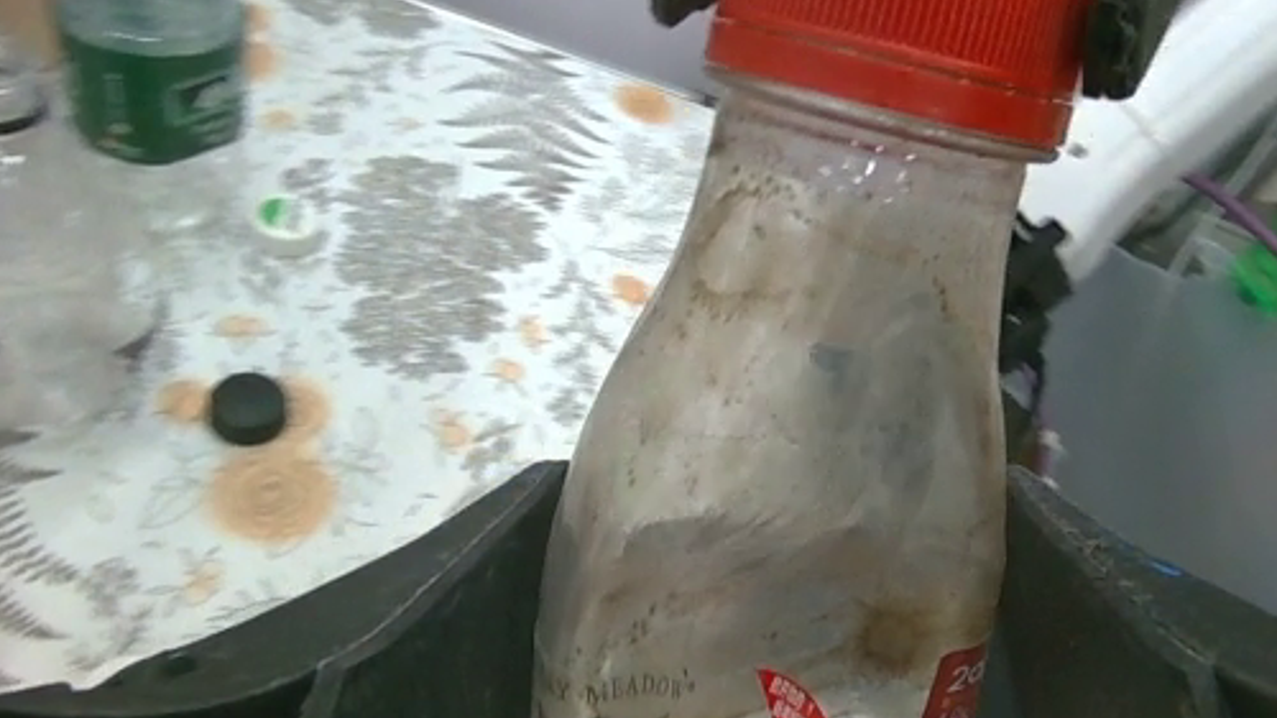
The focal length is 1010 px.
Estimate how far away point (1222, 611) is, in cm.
8.8
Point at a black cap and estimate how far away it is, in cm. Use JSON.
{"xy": [249, 402], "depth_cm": 40.5}
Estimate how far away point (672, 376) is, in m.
0.106
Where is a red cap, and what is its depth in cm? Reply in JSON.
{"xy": [890, 8], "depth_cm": 8.9}
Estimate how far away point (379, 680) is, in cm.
8.0
